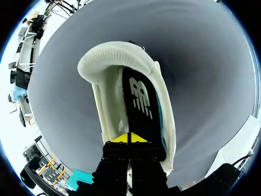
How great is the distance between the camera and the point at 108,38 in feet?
0.463

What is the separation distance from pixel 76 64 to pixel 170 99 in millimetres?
223

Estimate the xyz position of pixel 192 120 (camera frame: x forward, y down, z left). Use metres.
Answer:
(0.151, 0.045, -0.140)

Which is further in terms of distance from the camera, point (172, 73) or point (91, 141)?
point (91, 141)

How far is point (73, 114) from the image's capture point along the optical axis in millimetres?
203

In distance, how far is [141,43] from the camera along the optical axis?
13.5cm

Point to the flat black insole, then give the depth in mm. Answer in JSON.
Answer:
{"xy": [140, 110], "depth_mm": 115}

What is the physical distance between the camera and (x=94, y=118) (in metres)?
0.191

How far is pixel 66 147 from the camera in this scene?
274mm

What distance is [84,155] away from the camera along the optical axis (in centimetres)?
25.2

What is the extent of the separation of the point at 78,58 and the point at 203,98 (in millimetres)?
299

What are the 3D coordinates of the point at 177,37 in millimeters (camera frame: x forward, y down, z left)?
(118, -124, -93)

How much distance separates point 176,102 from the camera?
0.150 metres

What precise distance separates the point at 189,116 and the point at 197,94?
51mm

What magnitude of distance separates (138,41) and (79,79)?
0.153 m

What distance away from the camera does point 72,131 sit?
22.4 centimetres

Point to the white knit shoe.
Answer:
(122, 61)

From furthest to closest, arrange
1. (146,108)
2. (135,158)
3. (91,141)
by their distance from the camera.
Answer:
(91,141) → (146,108) → (135,158)

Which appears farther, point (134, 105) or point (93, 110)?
point (93, 110)
